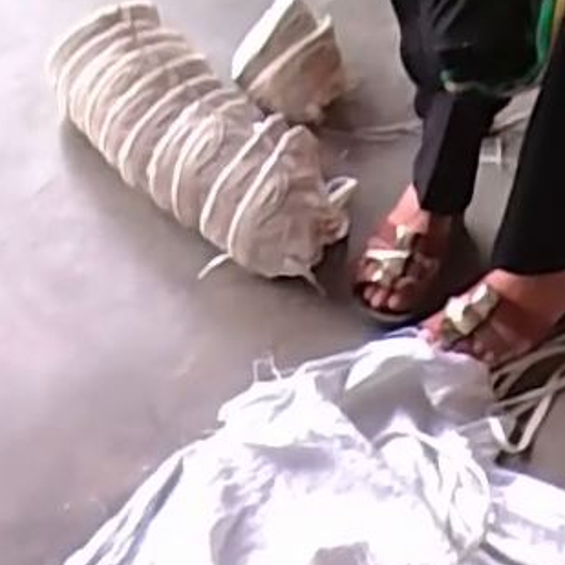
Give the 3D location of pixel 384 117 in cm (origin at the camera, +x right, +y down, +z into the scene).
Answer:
(12.8, -20.7, 134.1)

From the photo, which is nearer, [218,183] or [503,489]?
[503,489]

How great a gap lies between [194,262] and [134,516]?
320 millimetres

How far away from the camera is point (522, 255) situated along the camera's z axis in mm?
1063

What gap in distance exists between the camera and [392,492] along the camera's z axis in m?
0.967

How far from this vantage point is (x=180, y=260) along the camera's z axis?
118.3cm

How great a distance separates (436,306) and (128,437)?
1.146ft

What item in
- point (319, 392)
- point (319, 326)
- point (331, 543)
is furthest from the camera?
point (319, 326)

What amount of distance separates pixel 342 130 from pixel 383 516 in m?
0.530

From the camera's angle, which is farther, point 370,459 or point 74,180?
point 74,180

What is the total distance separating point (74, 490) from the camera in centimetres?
101.5

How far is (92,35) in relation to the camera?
1199mm

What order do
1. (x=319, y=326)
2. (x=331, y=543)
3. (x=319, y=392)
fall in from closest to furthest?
1. (x=331, y=543)
2. (x=319, y=392)
3. (x=319, y=326)

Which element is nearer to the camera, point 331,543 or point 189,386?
point 331,543

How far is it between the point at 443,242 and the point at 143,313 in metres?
0.334

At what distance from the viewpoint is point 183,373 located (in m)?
1.110

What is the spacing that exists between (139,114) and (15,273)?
0.767 feet

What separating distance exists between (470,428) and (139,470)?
1.063 ft

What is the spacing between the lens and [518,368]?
1102 mm

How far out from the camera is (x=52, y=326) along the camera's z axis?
1170 mm

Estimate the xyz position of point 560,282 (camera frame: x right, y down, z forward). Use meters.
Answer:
(0.279, 0.000, 1.078)

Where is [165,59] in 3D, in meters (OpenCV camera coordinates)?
(-0.133, -0.253, 1.196)

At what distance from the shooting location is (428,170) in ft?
3.536
